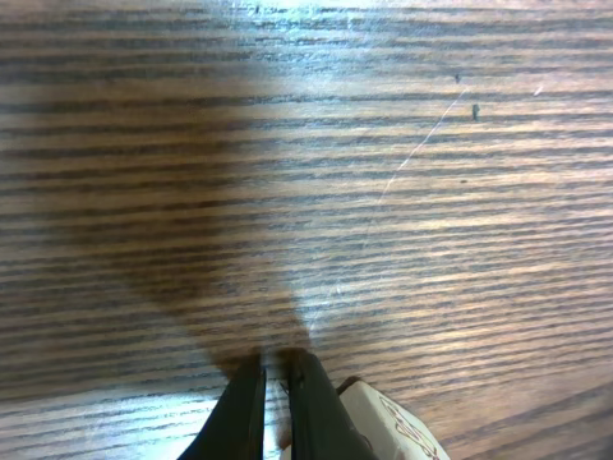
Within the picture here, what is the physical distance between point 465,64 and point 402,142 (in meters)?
0.019

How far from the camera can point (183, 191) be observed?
0.253 feet

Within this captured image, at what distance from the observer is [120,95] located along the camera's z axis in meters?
0.069

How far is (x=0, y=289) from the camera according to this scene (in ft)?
0.241

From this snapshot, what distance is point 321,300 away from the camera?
93 mm

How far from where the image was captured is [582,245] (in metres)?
0.108

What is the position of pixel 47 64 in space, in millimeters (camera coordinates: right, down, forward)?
(-43, -27, 64)

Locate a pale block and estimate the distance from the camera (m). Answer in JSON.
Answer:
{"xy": [390, 426], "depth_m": 0.093}

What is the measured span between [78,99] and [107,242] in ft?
0.086

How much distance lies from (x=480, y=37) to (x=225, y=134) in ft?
0.174

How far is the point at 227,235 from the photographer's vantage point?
8.2 cm

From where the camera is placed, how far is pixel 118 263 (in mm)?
78

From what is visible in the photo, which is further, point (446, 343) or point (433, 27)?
point (446, 343)

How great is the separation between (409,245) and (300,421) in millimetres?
46

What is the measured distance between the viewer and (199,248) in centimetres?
8.2

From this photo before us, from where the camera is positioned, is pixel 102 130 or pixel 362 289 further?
pixel 362 289

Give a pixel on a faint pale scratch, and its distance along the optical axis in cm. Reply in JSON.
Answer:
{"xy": [422, 143], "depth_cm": 8.7}

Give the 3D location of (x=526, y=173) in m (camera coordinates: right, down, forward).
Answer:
(0.049, -0.013, 0.097)

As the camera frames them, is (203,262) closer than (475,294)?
Yes
